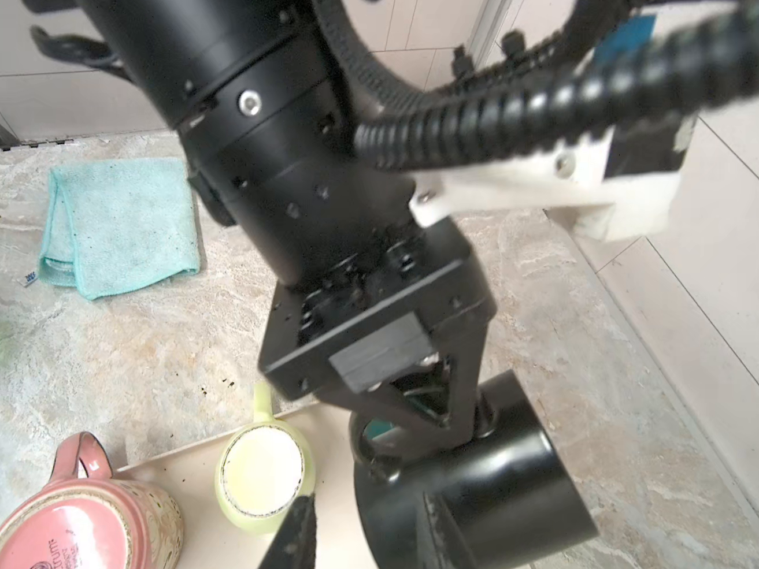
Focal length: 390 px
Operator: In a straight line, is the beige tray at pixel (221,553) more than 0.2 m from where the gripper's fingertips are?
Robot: Yes
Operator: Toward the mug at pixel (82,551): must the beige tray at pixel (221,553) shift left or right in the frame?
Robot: Left
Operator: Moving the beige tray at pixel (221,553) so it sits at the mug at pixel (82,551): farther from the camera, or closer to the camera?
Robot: Closer
